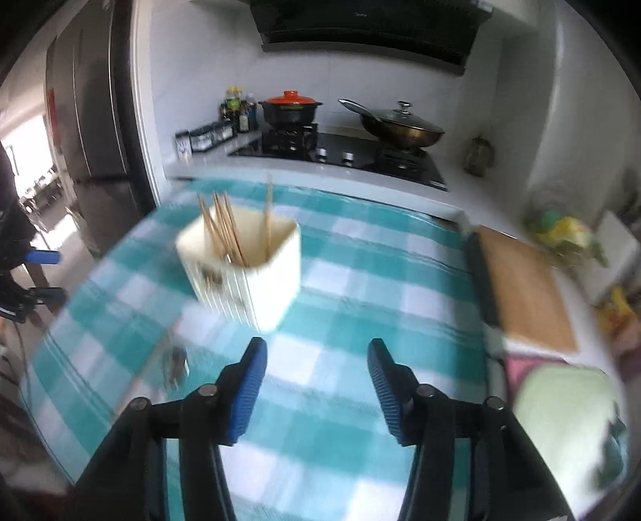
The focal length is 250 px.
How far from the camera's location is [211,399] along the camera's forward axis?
2.73 inches

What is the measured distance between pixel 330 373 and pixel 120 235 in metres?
1.368

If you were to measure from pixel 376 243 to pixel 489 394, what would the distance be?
38.5 centimetres

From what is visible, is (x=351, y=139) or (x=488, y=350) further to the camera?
(x=351, y=139)

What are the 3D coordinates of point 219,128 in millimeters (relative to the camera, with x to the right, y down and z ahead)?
(-408, -629, 852)

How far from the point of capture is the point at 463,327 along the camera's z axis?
381 mm

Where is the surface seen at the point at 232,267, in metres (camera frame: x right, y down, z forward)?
(-0.100, -0.011, 0.285)

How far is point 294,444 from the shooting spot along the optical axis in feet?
0.832

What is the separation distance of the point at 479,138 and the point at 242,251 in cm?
105.0

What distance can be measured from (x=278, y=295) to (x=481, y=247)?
43.4 cm

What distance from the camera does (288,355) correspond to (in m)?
0.344

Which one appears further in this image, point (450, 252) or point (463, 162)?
point (463, 162)

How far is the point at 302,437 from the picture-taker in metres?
0.261

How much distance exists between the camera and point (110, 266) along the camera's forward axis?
0.444 metres

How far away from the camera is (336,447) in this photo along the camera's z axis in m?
0.253

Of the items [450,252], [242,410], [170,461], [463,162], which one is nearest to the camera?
[242,410]

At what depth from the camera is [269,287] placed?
0.315 metres

